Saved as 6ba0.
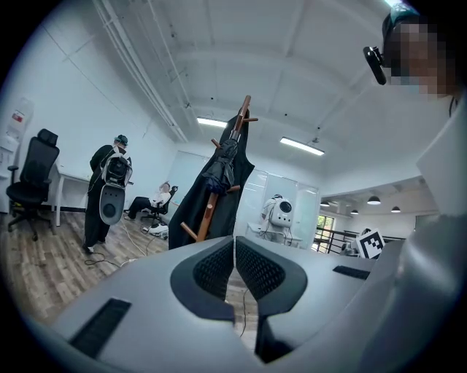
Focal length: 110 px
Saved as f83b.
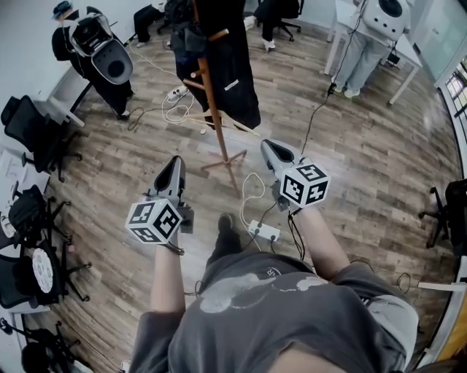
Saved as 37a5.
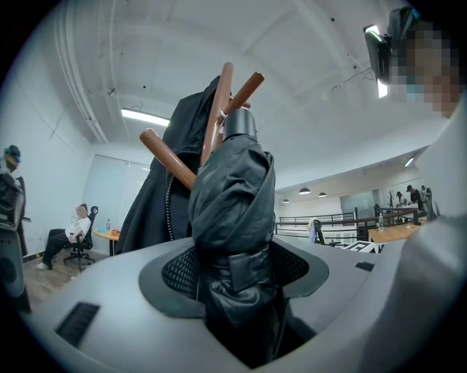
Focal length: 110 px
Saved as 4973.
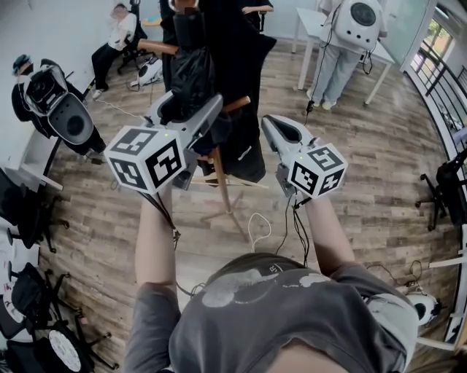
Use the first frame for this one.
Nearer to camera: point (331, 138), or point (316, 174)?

Point (331, 138)

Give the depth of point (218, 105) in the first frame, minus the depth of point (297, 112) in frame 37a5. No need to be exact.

0.6 m

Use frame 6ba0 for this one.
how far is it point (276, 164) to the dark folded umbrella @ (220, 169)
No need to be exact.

3.9 m

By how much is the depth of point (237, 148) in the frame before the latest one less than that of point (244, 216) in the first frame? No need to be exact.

3.3 m

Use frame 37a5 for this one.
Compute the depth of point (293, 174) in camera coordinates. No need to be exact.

3.4 m

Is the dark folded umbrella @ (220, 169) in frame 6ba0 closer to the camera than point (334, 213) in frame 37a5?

Yes

